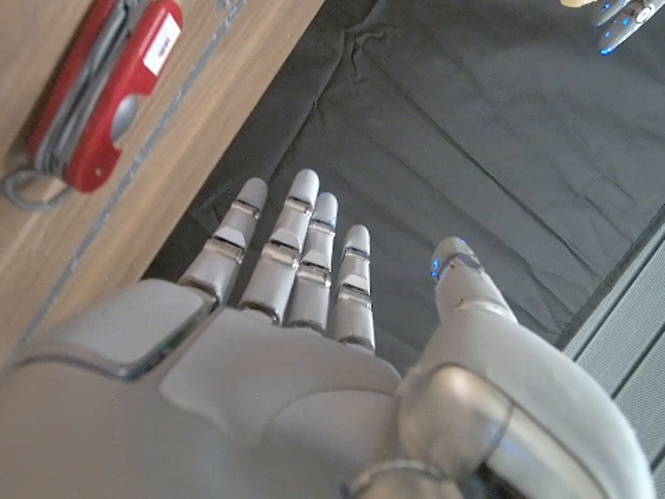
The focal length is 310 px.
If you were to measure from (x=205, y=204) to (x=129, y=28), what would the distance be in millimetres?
425

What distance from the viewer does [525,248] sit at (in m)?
0.68

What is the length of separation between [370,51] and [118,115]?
1.663ft

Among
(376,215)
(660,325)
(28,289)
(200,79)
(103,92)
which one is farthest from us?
(660,325)

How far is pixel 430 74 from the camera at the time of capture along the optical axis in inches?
23.27

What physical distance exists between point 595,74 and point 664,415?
4.950 ft

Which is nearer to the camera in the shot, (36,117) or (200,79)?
(36,117)

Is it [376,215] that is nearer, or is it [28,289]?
[28,289]

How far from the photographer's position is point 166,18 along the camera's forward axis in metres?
0.17

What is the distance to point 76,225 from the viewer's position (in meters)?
0.27

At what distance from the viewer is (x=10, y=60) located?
0.463ft

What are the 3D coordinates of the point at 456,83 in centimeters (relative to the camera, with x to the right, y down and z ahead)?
(23.7, -29.2, 60.2)

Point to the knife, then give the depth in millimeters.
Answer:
[101,101], 167 millimeters

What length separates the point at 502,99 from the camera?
62.1cm

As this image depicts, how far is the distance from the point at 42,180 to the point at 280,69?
0.44 m

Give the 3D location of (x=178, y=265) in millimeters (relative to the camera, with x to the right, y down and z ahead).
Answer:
(-293, 29, 581)

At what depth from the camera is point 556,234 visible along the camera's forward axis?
687mm

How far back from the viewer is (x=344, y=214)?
612 millimetres
